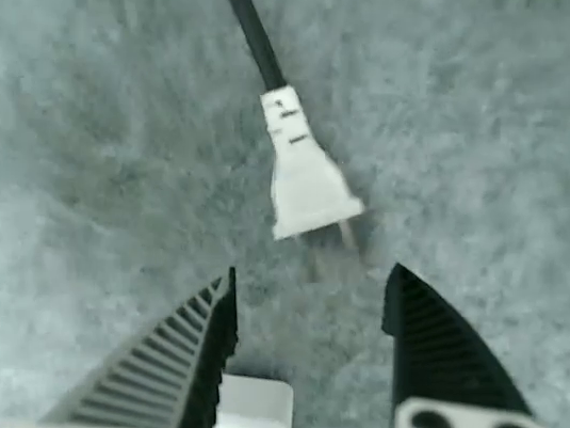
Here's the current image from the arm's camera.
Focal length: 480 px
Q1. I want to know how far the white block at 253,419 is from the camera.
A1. 14.7 cm

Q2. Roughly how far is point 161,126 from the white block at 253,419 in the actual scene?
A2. 9.2 cm

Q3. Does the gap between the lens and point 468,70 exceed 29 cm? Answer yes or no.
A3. no

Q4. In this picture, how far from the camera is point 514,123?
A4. 12.8 cm

